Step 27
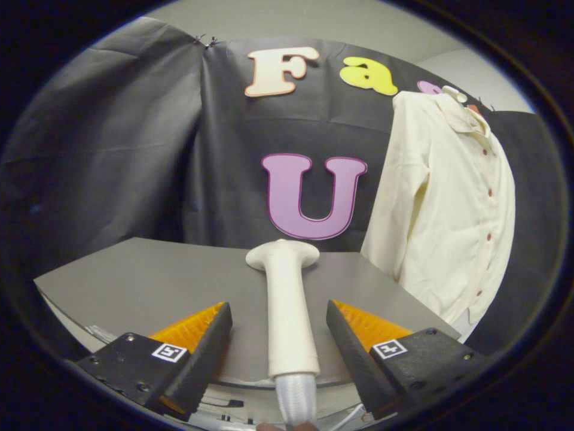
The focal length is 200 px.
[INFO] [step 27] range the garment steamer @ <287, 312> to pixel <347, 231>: 51 centimeters
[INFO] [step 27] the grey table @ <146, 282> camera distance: 19 centimeters
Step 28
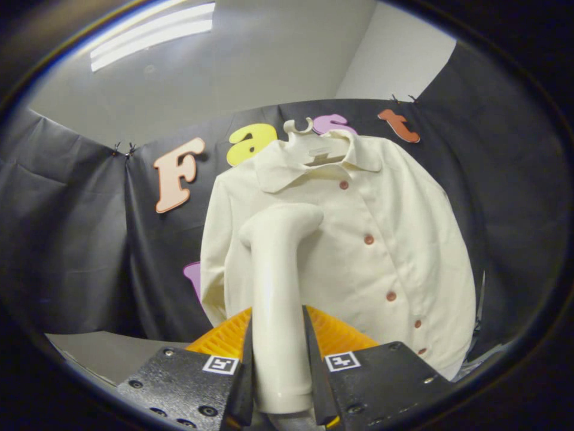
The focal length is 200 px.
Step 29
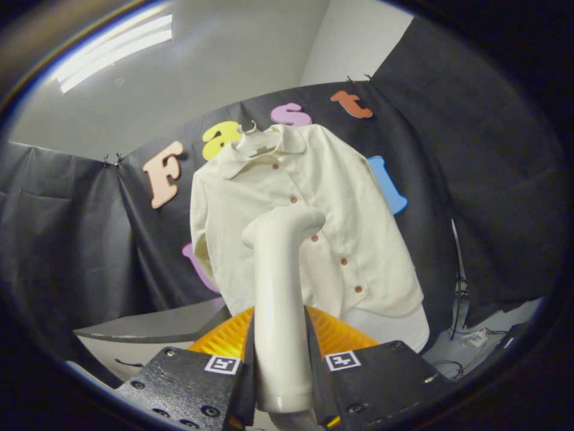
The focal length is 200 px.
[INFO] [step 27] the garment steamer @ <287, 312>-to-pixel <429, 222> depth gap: 9 centimeters
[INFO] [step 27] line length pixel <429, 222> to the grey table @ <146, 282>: 40 centimeters
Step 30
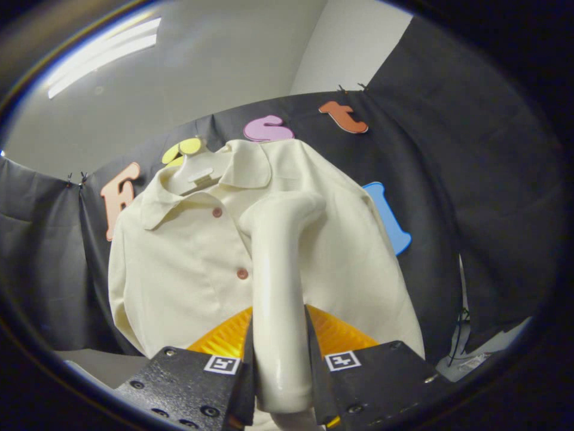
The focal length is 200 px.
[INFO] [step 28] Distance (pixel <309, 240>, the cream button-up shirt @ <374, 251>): 10 centimeters
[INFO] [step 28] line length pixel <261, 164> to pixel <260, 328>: 29 centimeters
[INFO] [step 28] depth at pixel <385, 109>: 88 centimeters
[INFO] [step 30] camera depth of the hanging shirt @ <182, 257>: 23 centimeters
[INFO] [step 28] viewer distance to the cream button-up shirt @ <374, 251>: 26 centimeters
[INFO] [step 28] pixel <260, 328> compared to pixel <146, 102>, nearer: pixel <260, 328>
